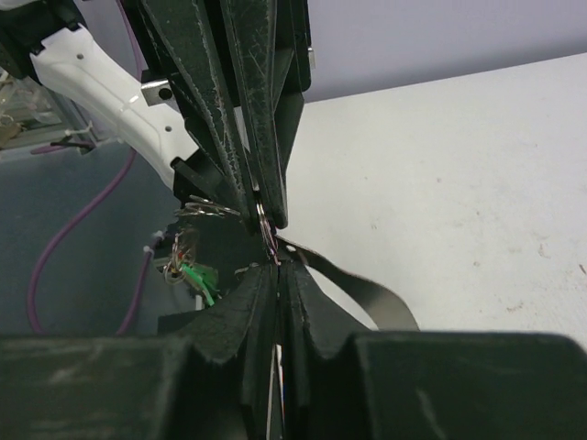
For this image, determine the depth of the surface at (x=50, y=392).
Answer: 3.0 cm
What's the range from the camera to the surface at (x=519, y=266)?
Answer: 45.2 cm
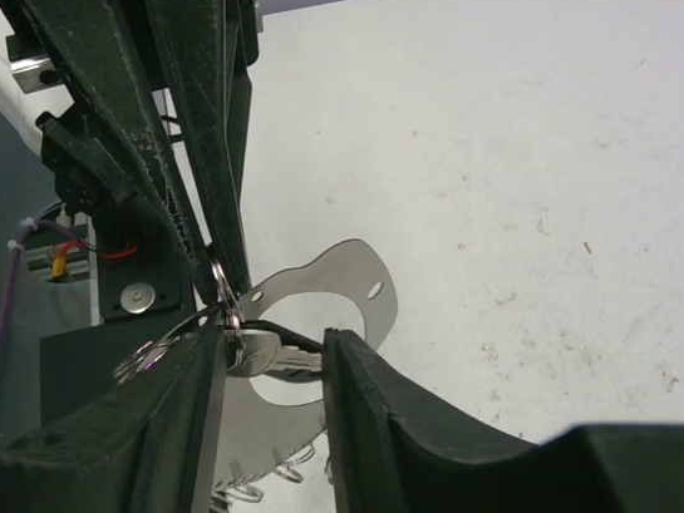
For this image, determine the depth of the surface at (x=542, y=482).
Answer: 3.6 cm
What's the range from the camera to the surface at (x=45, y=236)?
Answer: 48.2 cm
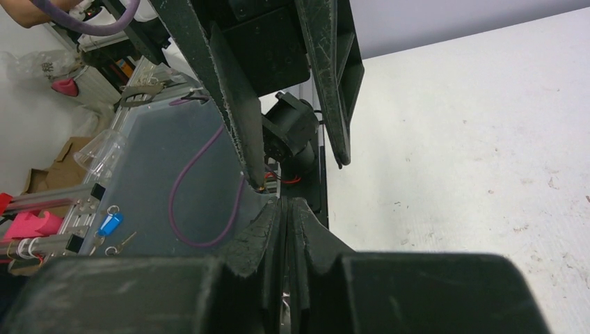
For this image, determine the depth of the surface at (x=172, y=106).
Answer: 79.1 cm
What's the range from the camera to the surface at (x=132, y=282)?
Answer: 3.2 cm
